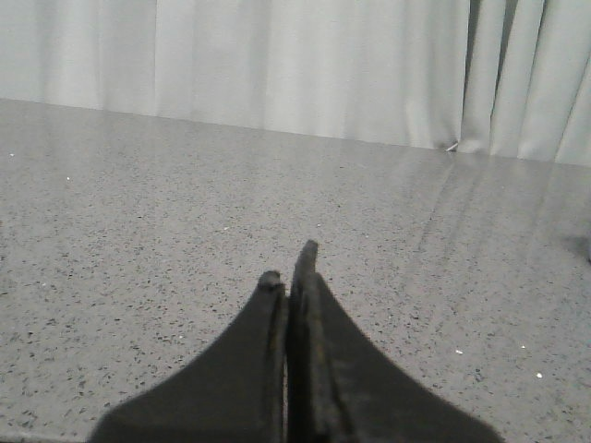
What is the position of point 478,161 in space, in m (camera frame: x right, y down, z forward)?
(0.301, -0.066, 0.751)

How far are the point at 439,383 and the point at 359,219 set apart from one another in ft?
0.72

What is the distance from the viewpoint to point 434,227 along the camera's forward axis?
449 millimetres

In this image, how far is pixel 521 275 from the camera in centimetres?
37.3

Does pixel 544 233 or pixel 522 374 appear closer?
pixel 522 374

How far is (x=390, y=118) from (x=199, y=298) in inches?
22.84

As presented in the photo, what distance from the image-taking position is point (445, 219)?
0.48 metres

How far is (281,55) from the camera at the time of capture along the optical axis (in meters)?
0.74

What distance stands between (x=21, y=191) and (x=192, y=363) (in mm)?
411

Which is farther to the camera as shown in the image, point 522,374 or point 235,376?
point 522,374

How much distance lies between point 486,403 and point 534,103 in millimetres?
683

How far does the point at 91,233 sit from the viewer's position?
13.91 inches

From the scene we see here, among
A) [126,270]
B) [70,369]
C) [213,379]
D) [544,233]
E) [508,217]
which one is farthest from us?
[508,217]

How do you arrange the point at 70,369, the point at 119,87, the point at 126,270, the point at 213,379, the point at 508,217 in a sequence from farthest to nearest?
the point at 119,87, the point at 508,217, the point at 126,270, the point at 70,369, the point at 213,379

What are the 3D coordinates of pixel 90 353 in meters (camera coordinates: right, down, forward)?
(-0.104, 0.077, 0.231)

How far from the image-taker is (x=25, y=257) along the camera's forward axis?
30.9 cm

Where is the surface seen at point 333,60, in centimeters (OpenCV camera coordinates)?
(6.1, -23.0, 74.4)

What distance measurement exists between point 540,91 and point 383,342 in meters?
0.67

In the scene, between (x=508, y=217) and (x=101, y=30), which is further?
(x=101, y=30)

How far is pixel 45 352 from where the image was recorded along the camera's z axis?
22.8 centimetres

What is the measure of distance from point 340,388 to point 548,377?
24.3 centimetres

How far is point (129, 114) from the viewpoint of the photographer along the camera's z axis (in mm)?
764

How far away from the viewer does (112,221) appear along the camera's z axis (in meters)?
0.38
